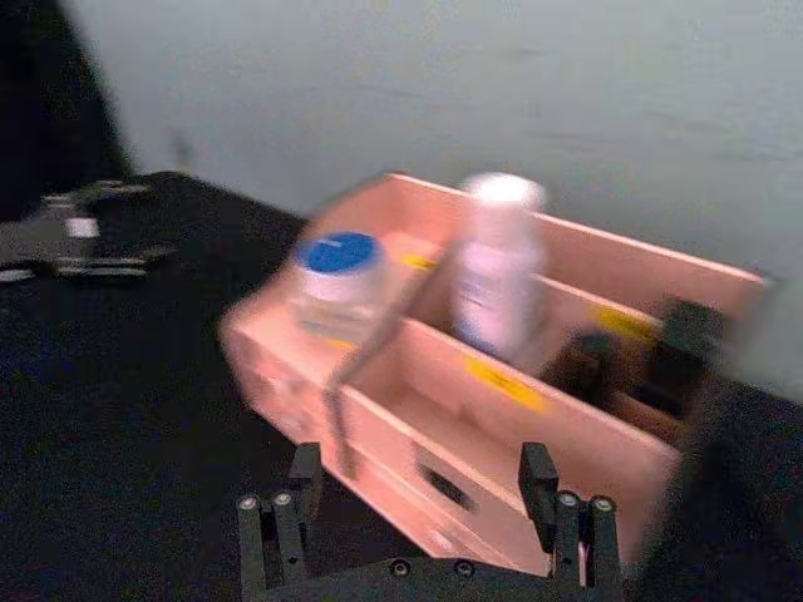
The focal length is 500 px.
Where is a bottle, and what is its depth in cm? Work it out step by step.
Position in the image: (497, 295)
Endpoints: (459, 262), (540, 271)
Size in pixels = sqrt((540 - 459)^2 + (271 - 262)^2) = 81 px
Real size: about 4.3 cm
Depth = focal length * real size / size in pixels = 500 * 4.3 / 81 = 26.5 cm
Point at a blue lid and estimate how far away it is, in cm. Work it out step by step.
Position in the image: (341, 251)
Endpoints: (300, 258), (379, 246)
Size in pixels = sqrt((379 - 300)^2 + (258 - 246)^2) = 80 px
Real size: about 5.0 cm
Depth = focal length * real size / size in pixels = 500 * 5.0 / 80 = 31.2 cm
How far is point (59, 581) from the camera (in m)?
0.299
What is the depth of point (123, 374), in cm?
44.5
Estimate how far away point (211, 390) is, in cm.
41.9
